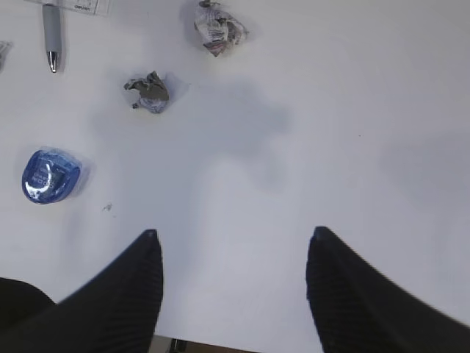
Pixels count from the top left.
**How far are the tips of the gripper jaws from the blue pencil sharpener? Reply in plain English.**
Something like 22.3 centimeters.

